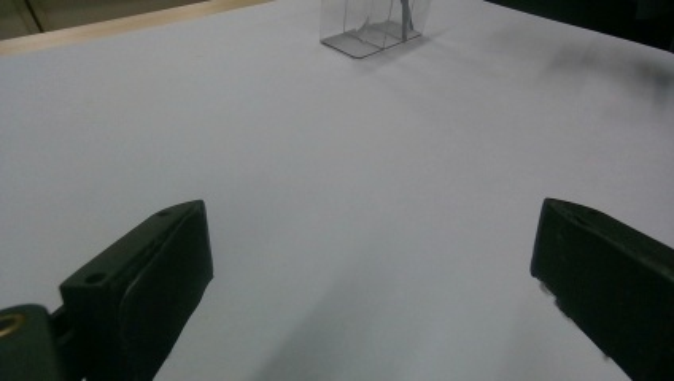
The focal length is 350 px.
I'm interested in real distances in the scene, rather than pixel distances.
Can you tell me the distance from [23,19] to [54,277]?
1408 millimetres

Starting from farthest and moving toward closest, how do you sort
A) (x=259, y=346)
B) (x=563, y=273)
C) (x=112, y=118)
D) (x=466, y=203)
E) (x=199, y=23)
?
(x=199, y=23) > (x=112, y=118) > (x=466, y=203) > (x=259, y=346) > (x=563, y=273)

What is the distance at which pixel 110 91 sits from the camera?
27.1 centimetres

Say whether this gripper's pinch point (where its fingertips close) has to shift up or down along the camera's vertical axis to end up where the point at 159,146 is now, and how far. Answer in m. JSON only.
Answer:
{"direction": "up", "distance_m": 0.036}

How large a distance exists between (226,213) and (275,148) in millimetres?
65

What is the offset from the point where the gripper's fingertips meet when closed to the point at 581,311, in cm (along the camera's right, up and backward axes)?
(4.4, -2.0, 3.7)

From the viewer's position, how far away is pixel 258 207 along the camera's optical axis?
20.1 cm

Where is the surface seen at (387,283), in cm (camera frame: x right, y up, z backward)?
(2.6, -4.7, -17.3)

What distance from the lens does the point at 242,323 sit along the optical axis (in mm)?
152

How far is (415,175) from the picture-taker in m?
0.23

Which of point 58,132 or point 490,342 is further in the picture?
point 58,132

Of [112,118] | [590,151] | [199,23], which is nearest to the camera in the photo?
[112,118]

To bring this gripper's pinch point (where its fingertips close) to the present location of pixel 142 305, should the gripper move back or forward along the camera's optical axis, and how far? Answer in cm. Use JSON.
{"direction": "back", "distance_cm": 5.1}

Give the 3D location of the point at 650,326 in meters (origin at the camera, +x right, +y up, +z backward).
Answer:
(0.057, -0.025, -0.062)

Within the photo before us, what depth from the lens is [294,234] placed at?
0.622ft

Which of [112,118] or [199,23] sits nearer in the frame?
[112,118]

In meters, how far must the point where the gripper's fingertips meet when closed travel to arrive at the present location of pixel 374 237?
0.08

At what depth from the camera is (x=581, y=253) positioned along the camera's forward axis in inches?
2.95

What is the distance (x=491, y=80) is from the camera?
0.35 m

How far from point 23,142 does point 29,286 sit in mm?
118

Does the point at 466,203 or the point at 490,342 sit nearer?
the point at 490,342

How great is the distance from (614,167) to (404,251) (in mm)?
200

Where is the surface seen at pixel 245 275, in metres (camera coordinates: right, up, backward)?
(-0.044, -0.042, -0.169)

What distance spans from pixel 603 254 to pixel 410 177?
6.47 inches

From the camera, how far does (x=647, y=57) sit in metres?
0.43

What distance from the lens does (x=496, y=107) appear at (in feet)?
1.02

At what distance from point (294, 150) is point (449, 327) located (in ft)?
0.48
